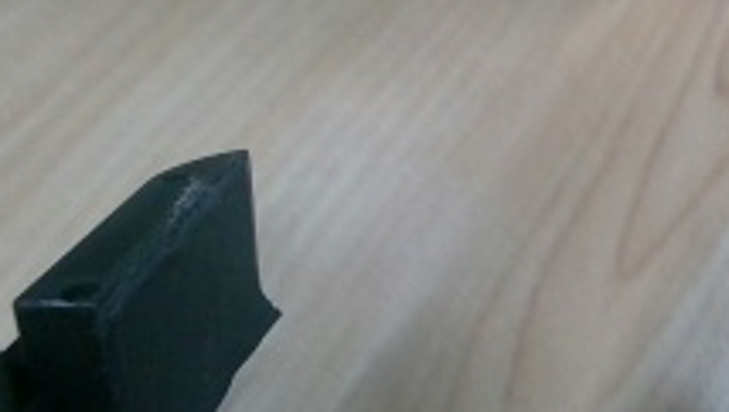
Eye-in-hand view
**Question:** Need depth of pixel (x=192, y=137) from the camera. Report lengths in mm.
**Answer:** It's roughly 155 mm from the lens.

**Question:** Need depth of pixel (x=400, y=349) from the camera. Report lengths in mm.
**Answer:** It's roughly 126 mm from the lens.

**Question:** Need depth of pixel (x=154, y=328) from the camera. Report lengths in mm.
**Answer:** It's roughly 75 mm from the lens.

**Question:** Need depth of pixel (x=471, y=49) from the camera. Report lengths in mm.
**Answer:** It's roughly 159 mm from the lens.

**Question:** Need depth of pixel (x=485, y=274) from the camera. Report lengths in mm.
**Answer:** It's roughly 131 mm from the lens.

